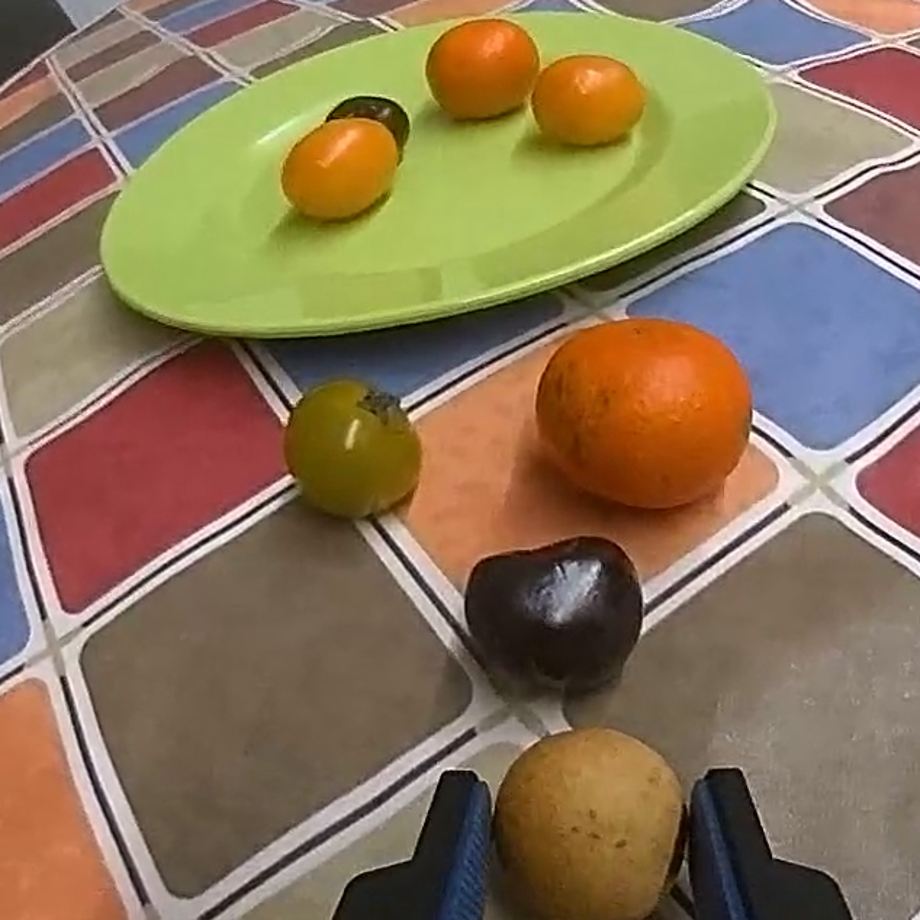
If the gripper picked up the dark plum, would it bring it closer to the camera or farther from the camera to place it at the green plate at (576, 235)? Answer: Farther
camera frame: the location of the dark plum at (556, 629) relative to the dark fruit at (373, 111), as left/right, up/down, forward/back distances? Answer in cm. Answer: 6.5cm right, then 15.6cm down, then 11.7cm back
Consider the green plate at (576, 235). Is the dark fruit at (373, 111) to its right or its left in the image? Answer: Left
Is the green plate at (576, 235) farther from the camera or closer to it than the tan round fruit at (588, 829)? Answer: Farther
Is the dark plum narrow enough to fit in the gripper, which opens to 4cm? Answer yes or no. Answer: Yes
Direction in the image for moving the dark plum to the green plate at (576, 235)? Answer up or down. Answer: Up
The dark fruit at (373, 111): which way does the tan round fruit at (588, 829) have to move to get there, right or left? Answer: Left
